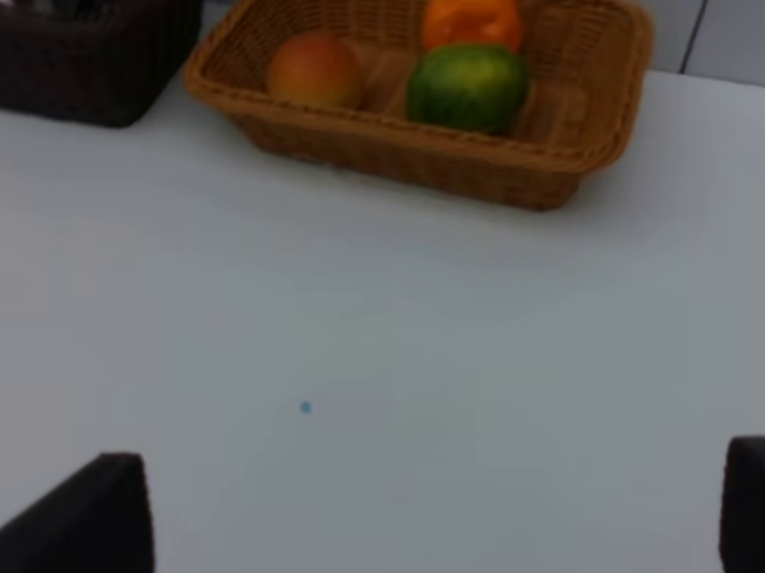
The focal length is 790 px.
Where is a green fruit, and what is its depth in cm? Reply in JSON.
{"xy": [467, 86], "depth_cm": 52.0}
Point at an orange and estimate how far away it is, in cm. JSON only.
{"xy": [472, 9], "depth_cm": 55.6}
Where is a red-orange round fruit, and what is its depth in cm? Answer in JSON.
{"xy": [313, 71], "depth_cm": 54.1}
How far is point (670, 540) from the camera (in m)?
0.387
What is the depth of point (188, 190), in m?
0.547
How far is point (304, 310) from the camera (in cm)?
48.0
